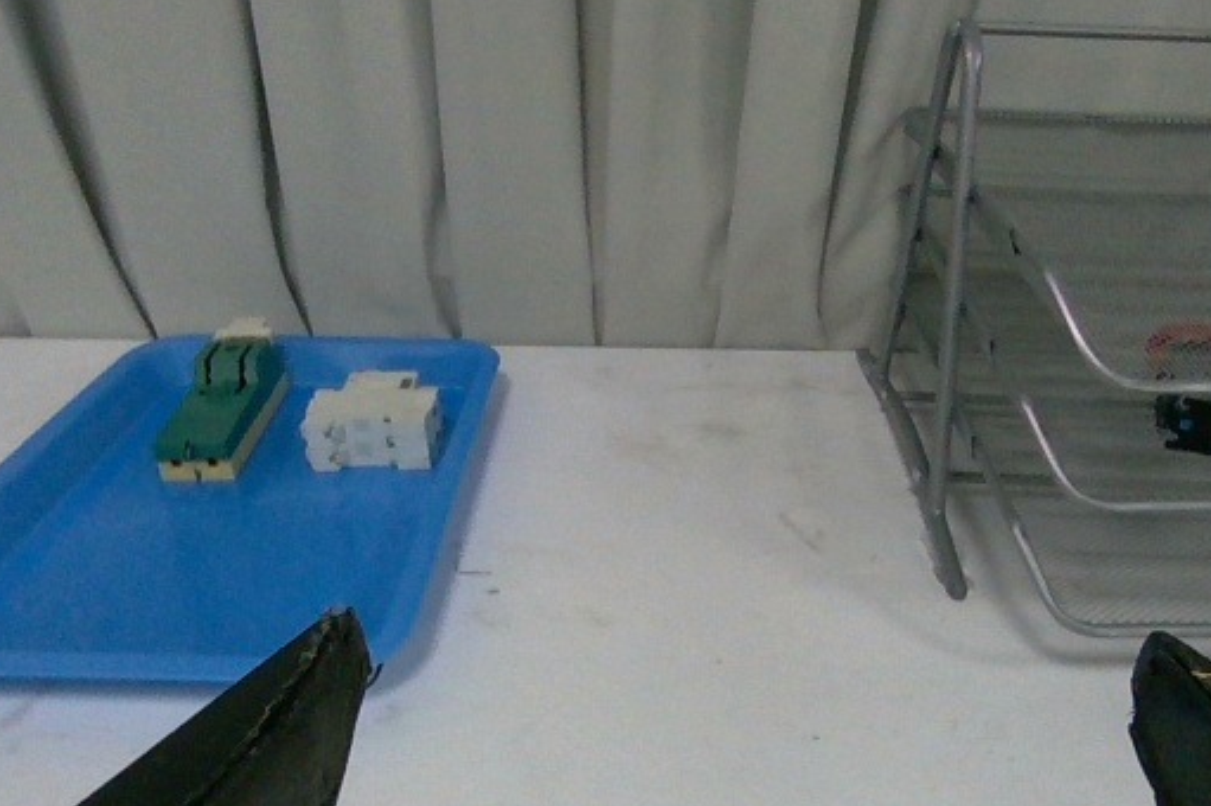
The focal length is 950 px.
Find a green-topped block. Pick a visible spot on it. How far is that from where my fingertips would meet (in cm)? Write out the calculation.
Where the fingertips would meet: pixel (731, 623), depth ≈ 10.2 cm
Green-topped block: pixel (219, 406), depth ≈ 59.1 cm
Forward = object depth - fingertip depth = 59.1 - 10.2 = 48.9 cm
Right of the fingertips ≈ -27.8 cm
Down from the fingertips ≈ -3.2 cm
Straight-line distance = √(forward² + right² + down²) = √(48.9² + (-27.8)² + (-3.2)²) = 56.3 cm
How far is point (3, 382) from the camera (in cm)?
66.8
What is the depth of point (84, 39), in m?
0.599
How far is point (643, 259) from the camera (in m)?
0.690
